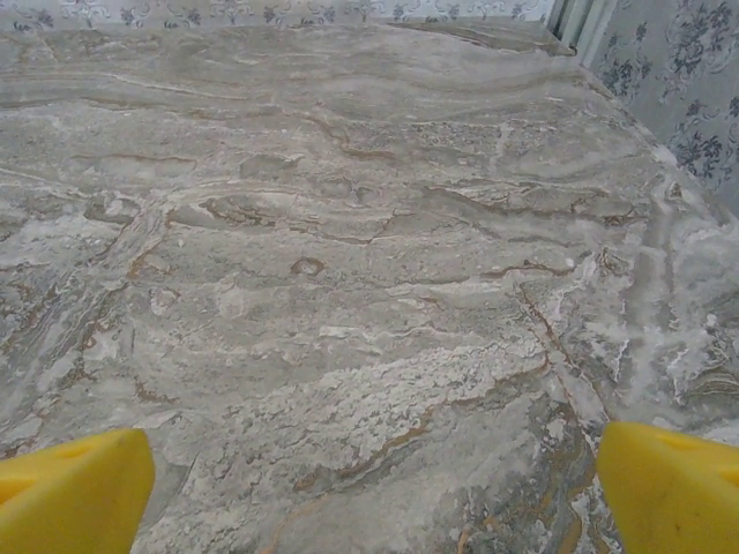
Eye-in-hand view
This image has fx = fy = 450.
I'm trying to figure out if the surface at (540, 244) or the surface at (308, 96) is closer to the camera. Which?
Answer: The surface at (540, 244) sits closer.
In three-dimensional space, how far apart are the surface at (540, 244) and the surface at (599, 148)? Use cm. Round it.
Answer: Looks like 10cm.
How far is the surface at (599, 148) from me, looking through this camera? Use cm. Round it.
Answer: Depth: 28cm.
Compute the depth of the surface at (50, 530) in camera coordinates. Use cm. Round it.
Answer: It's 7cm away.
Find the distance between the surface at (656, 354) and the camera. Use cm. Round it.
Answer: 18cm, roughly.
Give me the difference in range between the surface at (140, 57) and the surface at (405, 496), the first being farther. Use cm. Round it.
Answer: Roughly 18cm.
